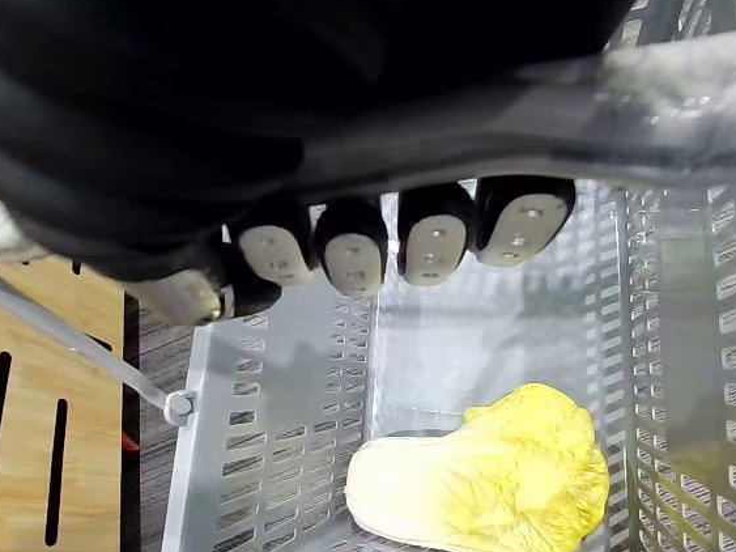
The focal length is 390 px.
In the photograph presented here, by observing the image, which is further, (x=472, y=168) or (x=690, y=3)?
(x=690, y=3)

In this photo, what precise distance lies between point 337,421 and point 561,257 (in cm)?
21.5

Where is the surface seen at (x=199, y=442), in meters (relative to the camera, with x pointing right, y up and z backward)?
(-0.085, -0.084, -0.191)

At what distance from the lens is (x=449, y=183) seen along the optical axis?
7.6cm

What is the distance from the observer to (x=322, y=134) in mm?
62

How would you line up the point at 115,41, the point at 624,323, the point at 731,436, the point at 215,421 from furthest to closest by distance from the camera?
1. the point at 624,323
2. the point at 215,421
3. the point at 731,436
4. the point at 115,41

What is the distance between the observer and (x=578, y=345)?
298 mm

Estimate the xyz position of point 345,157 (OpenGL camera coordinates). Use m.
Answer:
(-0.004, 0.019, -0.065)

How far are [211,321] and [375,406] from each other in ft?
0.893

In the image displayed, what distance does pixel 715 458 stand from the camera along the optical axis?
0.143 m

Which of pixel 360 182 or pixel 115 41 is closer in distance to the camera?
pixel 115 41

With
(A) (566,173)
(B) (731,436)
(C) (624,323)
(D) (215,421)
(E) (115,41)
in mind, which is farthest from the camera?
(C) (624,323)

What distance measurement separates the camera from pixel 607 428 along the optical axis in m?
0.274

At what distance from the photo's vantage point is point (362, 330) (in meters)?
0.338

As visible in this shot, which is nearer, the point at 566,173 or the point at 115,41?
the point at 115,41

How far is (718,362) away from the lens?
5.62 inches

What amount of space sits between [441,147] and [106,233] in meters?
0.055

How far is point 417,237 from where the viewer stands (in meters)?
0.082

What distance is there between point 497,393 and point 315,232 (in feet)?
0.891

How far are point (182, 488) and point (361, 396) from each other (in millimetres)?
171

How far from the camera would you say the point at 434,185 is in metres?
0.075

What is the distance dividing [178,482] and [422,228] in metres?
0.185

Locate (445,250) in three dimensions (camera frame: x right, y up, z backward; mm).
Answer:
(16, 5, -86)
